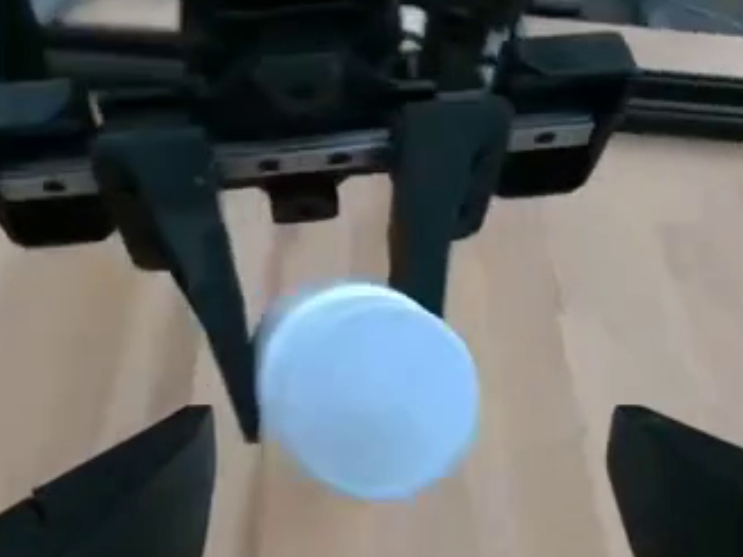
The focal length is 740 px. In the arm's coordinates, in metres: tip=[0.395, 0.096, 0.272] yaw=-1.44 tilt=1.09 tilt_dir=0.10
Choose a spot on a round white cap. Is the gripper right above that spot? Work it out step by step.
Round white cap: at (366, 369)
Spot straight below the gripper: (393, 503)
Gap right in the picture ~ -0.006 m
Gap up in the picture ~ 0.017 m
Picture right, in the arm's axes = (cos(yaw), sin(yaw)) = (cos(-1.44), sin(-1.44)) = (0.130, -0.991)
Picture up, in the arm's axes = (-sin(yaw), cos(yaw)) = (0.991, 0.130)
Move = gap right * picture right + gap up * picture up = -0.006 * (0.130, -0.991) + 0.017 * (0.991, 0.130) = (0.016, 0.008) m
Target = tip + move = (0.395, 0.096) + (0.016, 0.008) = (0.411, 0.104) m
Length of the move = sqrt(0.016**2 + 0.008**2) = 0.018 m
Lined up (within 0.02 m)? 0.018 < 0.02, so yes
